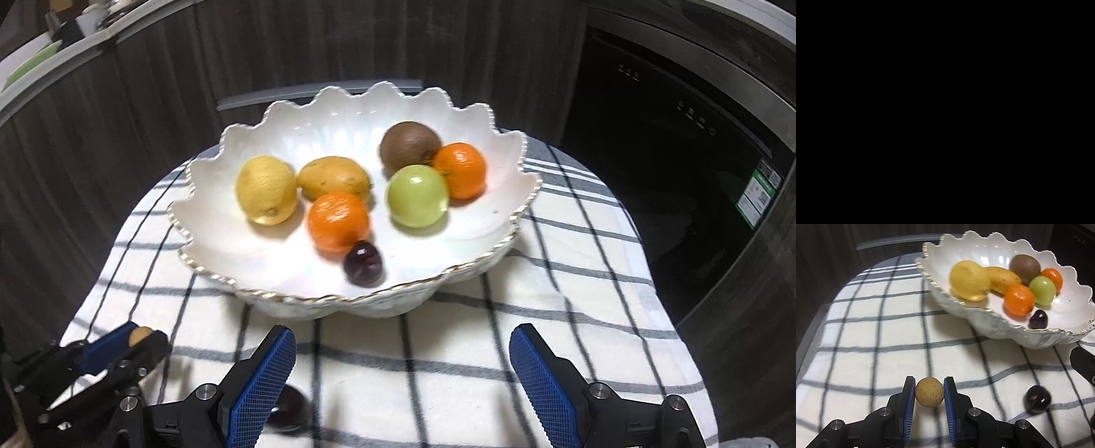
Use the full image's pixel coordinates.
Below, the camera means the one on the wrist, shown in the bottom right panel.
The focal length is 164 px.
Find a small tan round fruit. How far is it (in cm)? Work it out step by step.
Pixel: (929, 392)
Endpoints: (929, 377), (929, 408)
Size in pixels = 408 - 377 = 31 px
Actual size ≈ 2.3 cm
Depth = focal length · actual size / size in pixels = 164 · 2.3 / 31 = 12.2 cm
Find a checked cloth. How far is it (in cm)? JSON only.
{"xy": [878, 345], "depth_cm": 19.6}
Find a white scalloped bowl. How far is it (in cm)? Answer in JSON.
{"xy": [1061, 322], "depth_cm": 19.0}
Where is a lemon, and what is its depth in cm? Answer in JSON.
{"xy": [969, 279], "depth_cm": 19.1}
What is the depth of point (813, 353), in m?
0.803
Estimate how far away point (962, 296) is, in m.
0.214
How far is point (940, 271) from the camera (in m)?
0.244
